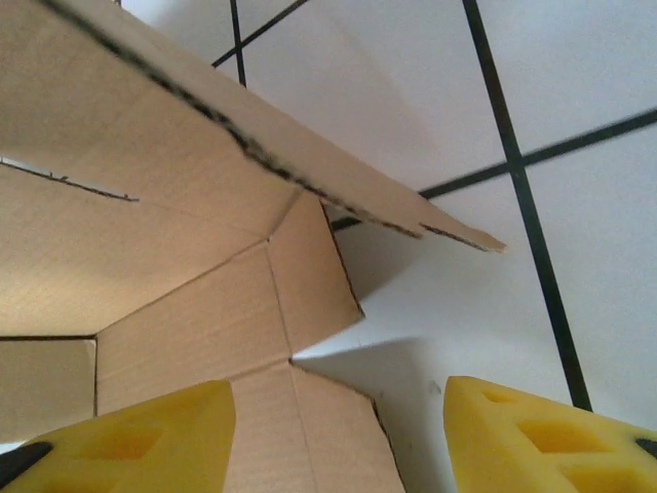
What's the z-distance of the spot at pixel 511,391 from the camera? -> 3.2 inches
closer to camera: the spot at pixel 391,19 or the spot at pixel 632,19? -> The spot at pixel 632,19
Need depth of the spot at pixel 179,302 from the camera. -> 7.7 inches
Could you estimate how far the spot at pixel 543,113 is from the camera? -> 4.4 inches
